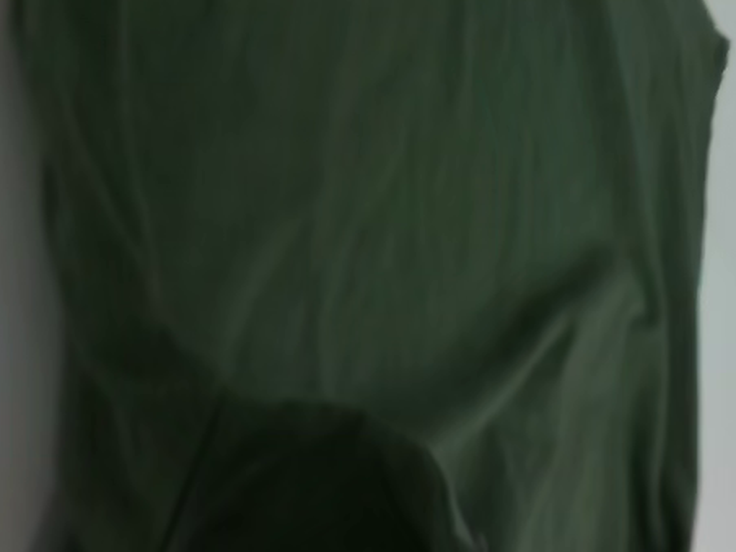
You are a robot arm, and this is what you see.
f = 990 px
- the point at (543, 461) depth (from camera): 14.7 in.
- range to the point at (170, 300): 8.7 in.
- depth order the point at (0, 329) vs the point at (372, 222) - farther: The point at (372, 222).
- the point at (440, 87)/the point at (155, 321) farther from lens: The point at (440, 87).
